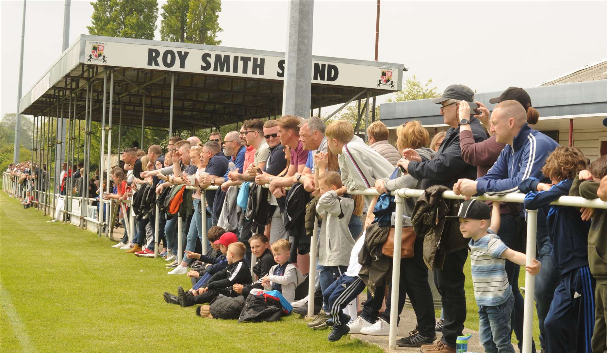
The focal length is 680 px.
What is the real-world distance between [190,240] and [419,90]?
146 ft

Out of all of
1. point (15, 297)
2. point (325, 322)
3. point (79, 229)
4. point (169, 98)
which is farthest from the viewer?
point (169, 98)

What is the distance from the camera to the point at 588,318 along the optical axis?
373 centimetres

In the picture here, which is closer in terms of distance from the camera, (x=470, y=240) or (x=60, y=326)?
(x=470, y=240)

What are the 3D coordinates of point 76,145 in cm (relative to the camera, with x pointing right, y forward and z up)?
(-1655, 4966, 225)

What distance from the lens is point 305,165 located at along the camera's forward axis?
733 cm

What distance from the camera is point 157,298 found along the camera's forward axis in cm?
811

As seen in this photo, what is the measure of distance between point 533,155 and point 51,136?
24402 mm

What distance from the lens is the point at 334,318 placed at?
5641mm

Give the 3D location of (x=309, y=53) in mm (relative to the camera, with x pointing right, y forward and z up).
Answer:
(82, 8766, 1580)

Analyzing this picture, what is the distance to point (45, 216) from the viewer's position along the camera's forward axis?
81.7ft

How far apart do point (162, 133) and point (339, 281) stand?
127ft

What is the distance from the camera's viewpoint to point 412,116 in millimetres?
20453

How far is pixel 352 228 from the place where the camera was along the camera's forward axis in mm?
6516

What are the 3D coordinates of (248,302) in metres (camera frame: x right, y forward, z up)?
(-0.57, 6.96, -1.29)

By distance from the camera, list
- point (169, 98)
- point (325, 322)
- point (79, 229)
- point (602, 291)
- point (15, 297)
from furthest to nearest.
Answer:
point (169, 98)
point (79, 229)
point (15, 297)
point (325, 322)
point (602, 291)

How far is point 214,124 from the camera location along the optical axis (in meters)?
29.2

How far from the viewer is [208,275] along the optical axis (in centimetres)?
791

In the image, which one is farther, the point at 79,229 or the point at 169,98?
the point at 169,98

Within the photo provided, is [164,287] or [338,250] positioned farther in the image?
[164,287]

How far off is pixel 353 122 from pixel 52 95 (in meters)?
30.2

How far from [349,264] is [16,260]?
24.4 ft

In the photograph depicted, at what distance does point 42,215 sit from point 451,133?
2353 cm
